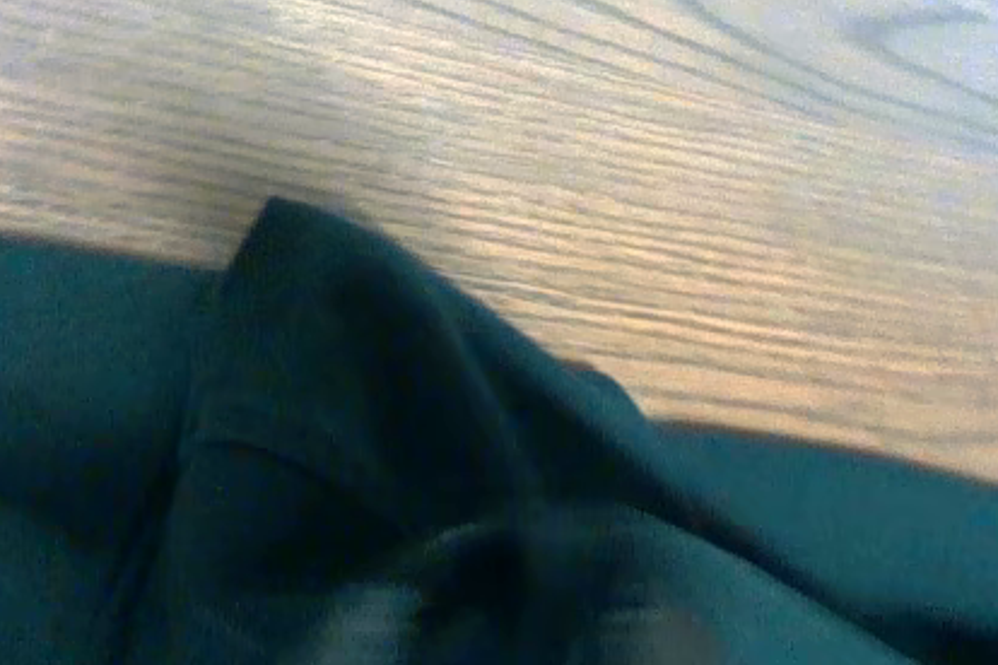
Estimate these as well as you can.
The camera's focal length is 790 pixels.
Sighting down the gripper, is the black fabric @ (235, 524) within 5 cm of that line? Yes or no? no
Measured only along the gripper's pointing direction, how far away from the fingertips is the black fabric? Give it in cm. Roughly is fine. 7 cm
